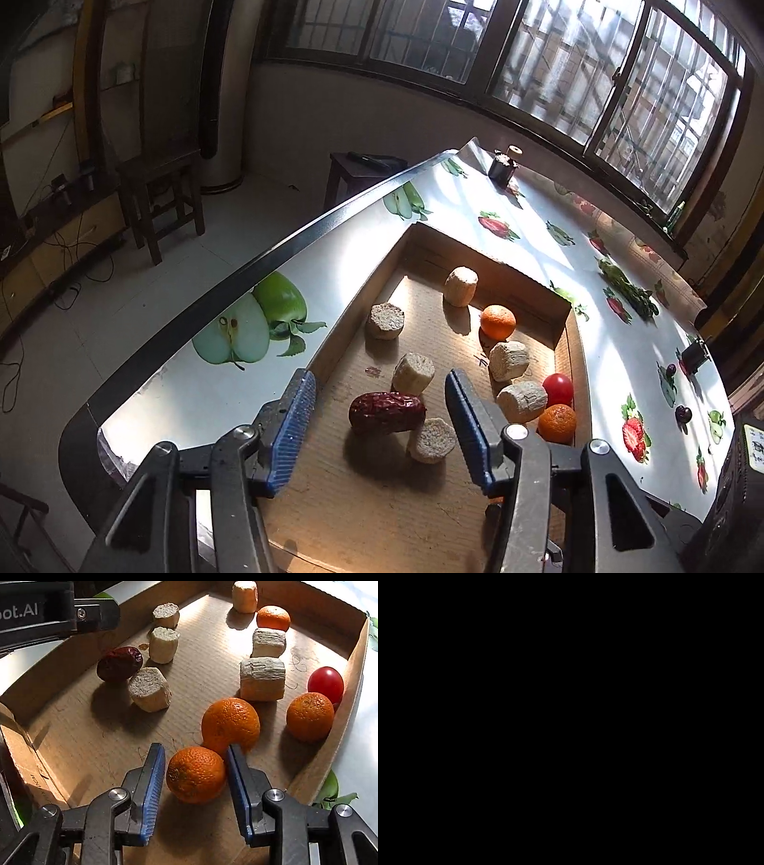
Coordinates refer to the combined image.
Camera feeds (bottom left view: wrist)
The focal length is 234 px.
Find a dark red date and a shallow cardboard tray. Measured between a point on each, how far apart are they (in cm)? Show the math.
Dark red date: pixel (120, 662), depth ~ 17.3 cm
Shallow cardboard tray: pixel (355, 655), depth ~ 16.7 cm
Difference across the image ~ 19.8 cm
Depth difference = 17.3 - 16.7 = 0.6 cm
Total distance = sqrt(difference across the image**2 + depth difference**2) = sqrt(19.8**2 + 0.6**2) = 19.8 cm
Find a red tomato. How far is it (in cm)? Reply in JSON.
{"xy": [325, 683], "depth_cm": 14.7}
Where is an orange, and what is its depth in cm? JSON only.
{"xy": [196, 779], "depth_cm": 10.3}
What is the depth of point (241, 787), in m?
0.085
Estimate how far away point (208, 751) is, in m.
0.113
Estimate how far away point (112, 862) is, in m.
0.048
